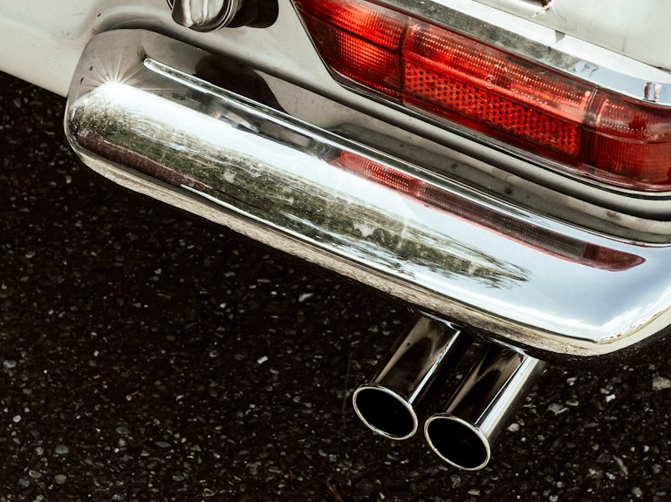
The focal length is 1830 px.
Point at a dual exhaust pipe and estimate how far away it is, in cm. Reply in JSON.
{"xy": [462, 405], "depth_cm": 136.3}
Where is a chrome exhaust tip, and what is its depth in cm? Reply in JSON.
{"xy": [482, 407], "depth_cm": 136.1}
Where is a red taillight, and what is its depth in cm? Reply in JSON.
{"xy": [509, 96], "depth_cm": 119.3}
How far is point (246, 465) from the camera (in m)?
1.614
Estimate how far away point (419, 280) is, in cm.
126.5
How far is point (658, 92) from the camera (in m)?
1.153
